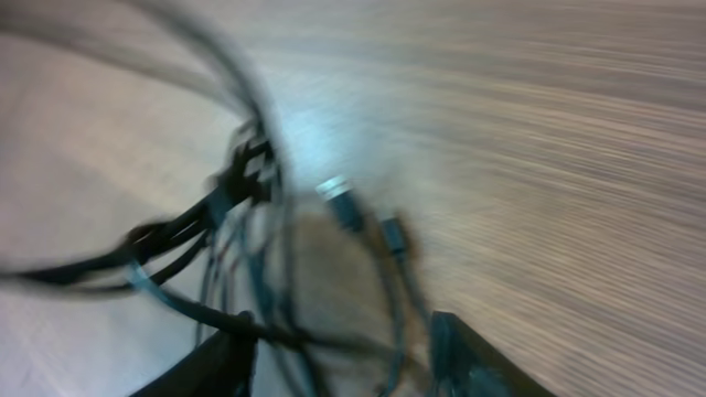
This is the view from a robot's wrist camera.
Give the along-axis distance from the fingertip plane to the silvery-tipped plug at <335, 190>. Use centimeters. about 12.1 cm
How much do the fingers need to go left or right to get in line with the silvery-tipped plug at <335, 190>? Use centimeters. left 0.9 cm
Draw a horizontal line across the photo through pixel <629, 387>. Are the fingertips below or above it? above
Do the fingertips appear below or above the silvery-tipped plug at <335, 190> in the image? below
